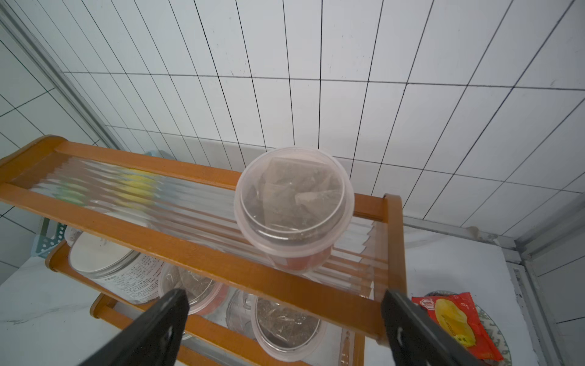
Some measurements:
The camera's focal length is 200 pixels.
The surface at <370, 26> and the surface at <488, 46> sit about 148 mm from each other.
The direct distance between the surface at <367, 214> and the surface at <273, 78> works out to 304 mm.
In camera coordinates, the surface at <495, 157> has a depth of 347 mm.
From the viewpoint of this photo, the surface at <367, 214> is 187 mm away.
